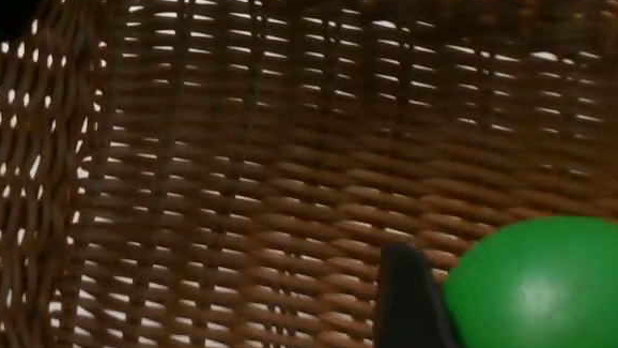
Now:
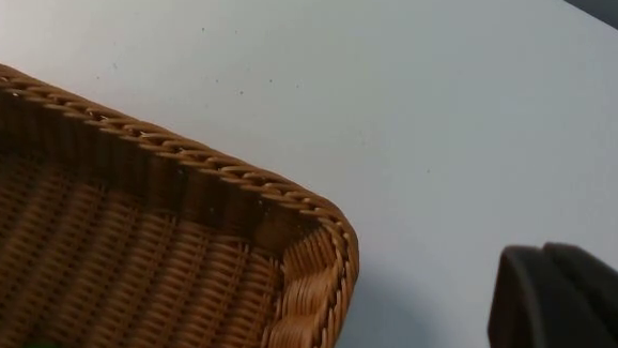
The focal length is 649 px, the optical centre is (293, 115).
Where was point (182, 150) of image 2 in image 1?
out of view
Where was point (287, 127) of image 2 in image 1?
out of view
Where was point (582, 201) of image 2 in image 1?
out of view
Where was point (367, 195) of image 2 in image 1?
out of view
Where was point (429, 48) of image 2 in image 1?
out of view
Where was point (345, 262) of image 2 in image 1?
out of view
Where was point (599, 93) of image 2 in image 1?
out of view
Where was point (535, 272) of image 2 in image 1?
on the gripper
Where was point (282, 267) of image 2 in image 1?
out of view
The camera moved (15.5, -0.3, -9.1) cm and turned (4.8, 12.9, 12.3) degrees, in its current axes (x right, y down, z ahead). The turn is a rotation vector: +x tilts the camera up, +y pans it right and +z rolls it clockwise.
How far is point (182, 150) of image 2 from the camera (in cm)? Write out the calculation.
Same point in image 1: out of view, so can't triangulate
Depth by eye ~ 38.2 cm
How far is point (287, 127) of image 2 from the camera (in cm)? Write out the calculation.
Same point in image 1: out of view, so can't triangulate
Depth by eye ~ 46.3 cm
